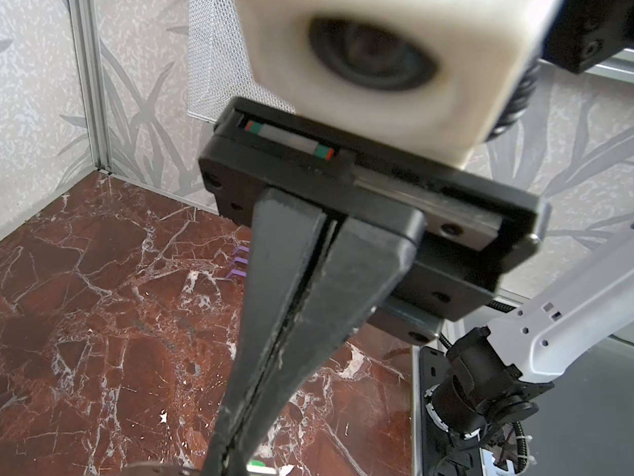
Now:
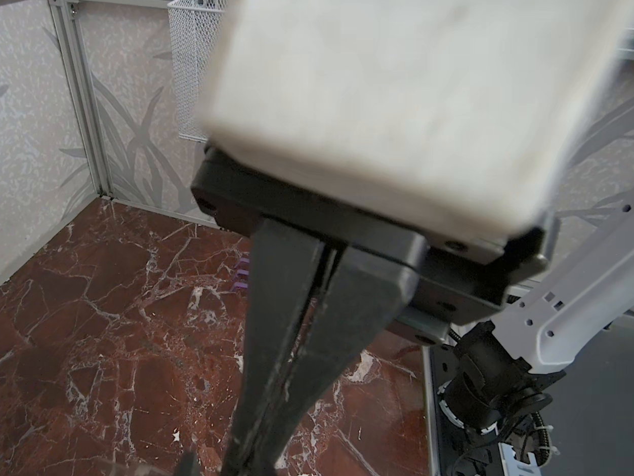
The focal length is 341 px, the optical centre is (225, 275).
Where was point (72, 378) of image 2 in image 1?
[59, 350]
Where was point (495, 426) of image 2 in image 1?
[477, 432]
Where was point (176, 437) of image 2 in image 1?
[163, 418]
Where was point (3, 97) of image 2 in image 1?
[6, 52]
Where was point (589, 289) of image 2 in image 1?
[589, 303]
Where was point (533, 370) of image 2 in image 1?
[523, 378]
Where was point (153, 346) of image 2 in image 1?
[145, 325]
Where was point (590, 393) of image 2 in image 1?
[568, 408]
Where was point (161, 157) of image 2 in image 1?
[164, 136]
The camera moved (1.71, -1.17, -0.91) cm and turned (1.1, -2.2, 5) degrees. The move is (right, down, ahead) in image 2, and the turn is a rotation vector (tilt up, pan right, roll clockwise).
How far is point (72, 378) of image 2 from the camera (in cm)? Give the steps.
In image 1: (59, 350)
Lens distortion: small, but non-square pixels can throw off triangulation
Estimated depth ≈ 48.9 cm
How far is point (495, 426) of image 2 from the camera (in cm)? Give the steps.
In image 1: (477, 432)
Lens distortion: small, but non-square pixels can throw off triangulation
Estimated depth ≈ 45.3 cm
